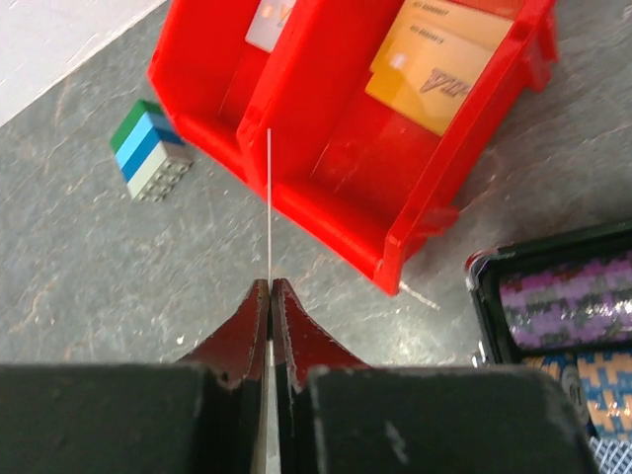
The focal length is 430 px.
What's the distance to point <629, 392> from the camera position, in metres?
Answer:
0.194 metres
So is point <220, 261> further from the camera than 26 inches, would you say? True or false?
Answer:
false
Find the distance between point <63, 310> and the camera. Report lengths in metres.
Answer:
0.535 metres
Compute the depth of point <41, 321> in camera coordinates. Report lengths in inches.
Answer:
22.4 inches
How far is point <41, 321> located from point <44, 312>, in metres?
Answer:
0.016 metres
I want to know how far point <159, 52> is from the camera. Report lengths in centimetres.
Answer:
31.1 centimetres
